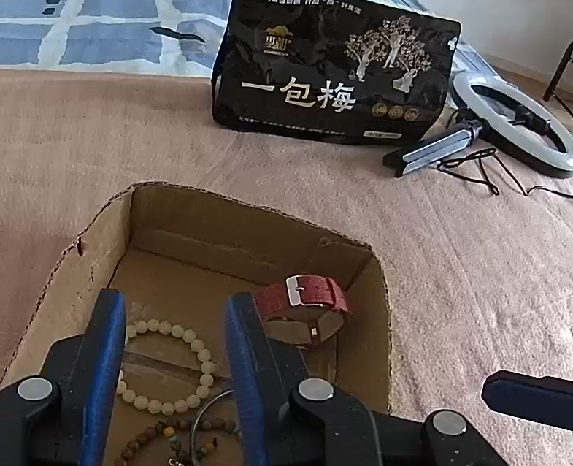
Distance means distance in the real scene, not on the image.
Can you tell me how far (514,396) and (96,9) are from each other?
26.97 inches

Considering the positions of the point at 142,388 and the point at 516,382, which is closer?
the point at 516,382

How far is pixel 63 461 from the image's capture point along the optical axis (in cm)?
6.2

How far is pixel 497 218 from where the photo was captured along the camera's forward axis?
466 mm

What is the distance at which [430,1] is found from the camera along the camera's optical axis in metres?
1.62

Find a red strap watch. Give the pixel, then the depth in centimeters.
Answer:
(303, 305), 24.0 centimeters

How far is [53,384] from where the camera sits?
74 mm

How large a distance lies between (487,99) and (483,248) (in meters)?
0.42

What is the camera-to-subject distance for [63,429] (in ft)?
0.22

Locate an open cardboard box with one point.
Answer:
(97, 232)

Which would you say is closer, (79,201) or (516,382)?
(516,382)

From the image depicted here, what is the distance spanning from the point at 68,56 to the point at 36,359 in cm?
41.4

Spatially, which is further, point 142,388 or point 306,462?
point 142,388

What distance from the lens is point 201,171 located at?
14.86 inches

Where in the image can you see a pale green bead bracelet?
[166, 367]

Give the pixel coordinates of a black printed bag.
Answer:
(334, 71)

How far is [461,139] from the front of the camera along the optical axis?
516 millimetres

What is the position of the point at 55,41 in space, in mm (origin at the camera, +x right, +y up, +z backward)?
(-286, 245, -482)

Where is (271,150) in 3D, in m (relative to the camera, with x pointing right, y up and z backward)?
(-0.013, 0.078, -0.424)

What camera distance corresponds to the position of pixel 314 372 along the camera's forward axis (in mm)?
276

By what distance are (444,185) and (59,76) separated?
427 mm

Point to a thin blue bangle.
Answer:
(230, 448)
